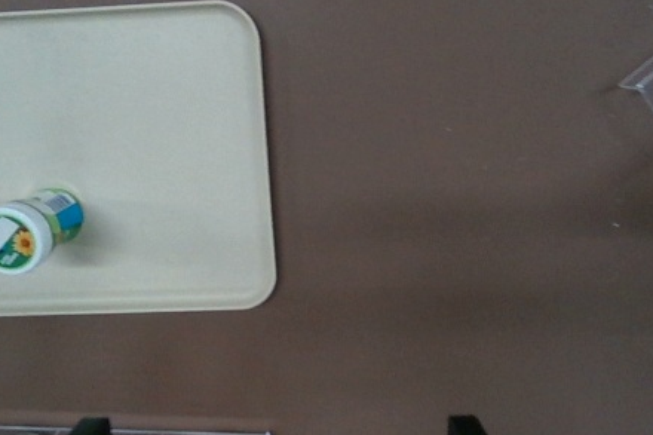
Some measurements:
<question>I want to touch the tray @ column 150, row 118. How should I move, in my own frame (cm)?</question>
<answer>13.8 centimeters left, 10.0 centimeters up and 35.6 centimeters forward</answer>
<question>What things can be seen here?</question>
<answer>There is a pale tray holding a small round container with a white lid, on a brown surface, with a bit of clear plastic at the right edge and dark gripper tips at the bottom.</answer>
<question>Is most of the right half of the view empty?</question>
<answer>Yes, most of the right half is bare surface.</answer>
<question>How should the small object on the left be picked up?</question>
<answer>Grip it gently around its round sides.</answer>
